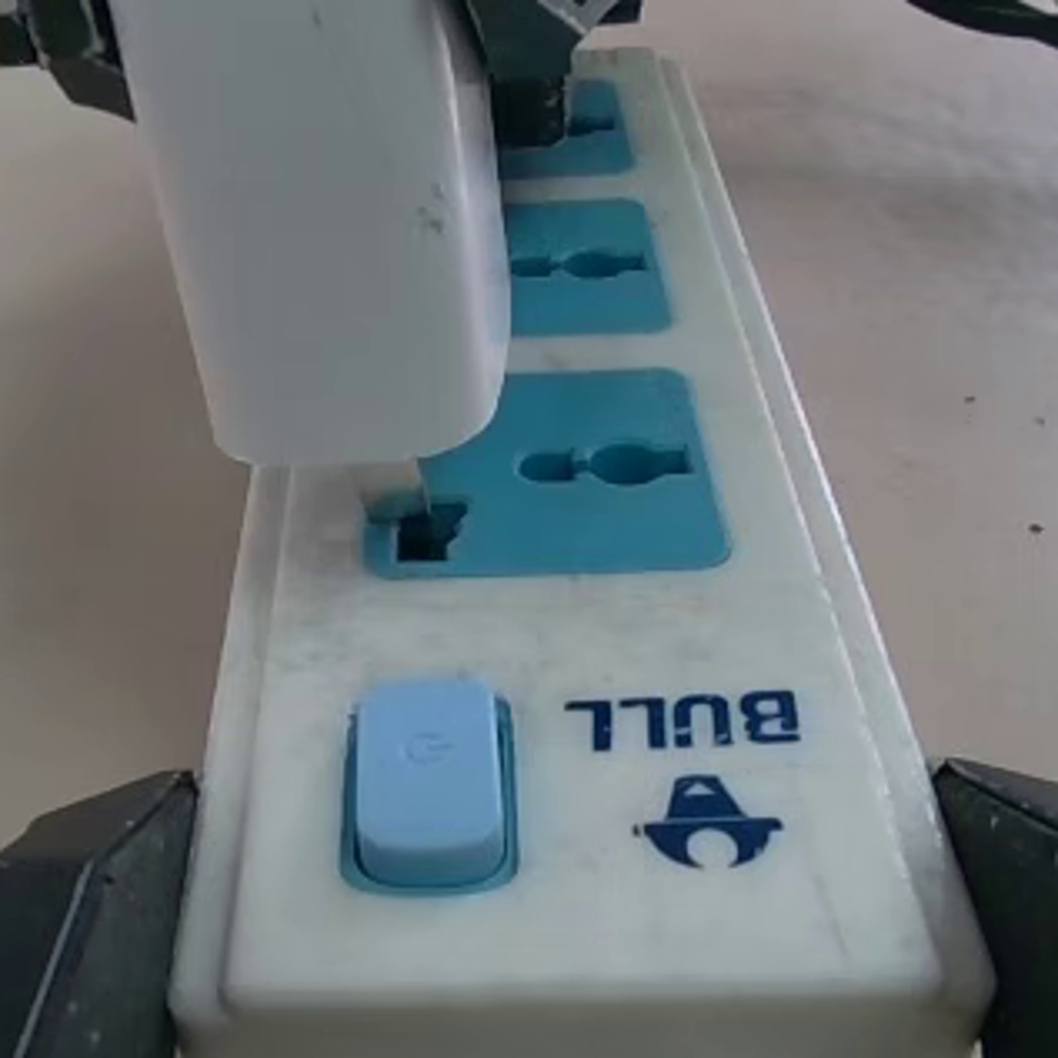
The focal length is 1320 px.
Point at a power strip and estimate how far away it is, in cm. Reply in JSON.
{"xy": [722, 946], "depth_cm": 9.0}
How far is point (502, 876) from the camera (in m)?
0.10
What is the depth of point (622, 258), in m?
0.16
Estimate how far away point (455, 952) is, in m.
0.09
